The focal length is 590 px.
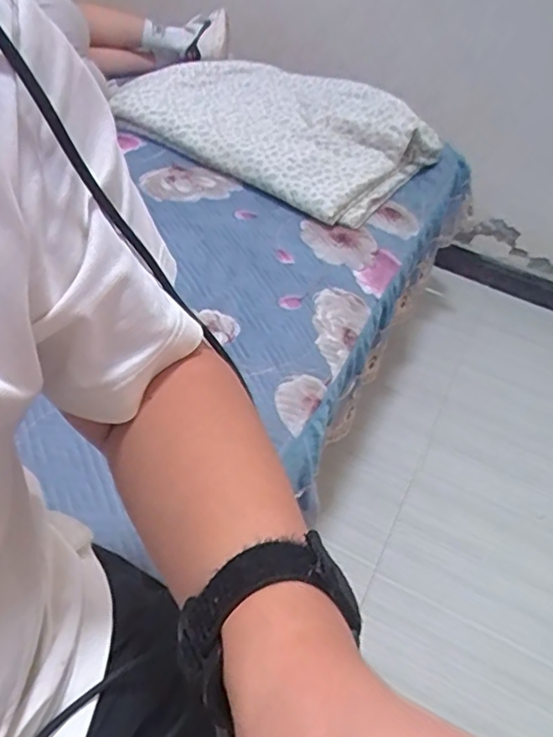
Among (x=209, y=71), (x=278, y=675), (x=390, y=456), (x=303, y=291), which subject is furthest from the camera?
(x=390, y=456)

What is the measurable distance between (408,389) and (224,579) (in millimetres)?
1220

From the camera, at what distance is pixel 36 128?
0.235 metres

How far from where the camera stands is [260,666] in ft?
0.586

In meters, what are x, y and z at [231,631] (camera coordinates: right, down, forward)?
(-0.015, 0.088, 0.197)

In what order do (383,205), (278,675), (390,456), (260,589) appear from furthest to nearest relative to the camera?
(390,456) → (383,205) → (260,589) → (278,675)

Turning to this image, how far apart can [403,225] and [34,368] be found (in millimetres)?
898

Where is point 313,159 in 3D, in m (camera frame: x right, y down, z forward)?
(0.064, -0.357, 1.011)

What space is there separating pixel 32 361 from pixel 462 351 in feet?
4.334

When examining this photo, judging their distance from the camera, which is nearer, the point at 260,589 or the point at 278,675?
the point at 278,675

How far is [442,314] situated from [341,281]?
74.0cm

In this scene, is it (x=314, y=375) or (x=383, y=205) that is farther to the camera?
(x=383, y=205)

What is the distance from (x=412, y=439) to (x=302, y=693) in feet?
3.925

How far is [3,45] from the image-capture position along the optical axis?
8.32 inches

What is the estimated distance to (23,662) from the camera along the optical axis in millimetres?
308

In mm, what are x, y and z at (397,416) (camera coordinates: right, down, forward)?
(278, 111, 1362)

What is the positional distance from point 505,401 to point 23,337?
1.273m

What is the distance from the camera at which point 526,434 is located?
131.2 centimetres

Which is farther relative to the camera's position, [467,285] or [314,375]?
[467,285]

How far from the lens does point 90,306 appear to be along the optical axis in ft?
0.864

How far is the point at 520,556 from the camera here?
117.1cm

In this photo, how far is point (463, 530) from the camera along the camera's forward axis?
121.0 centimetres

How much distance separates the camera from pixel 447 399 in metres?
1.344
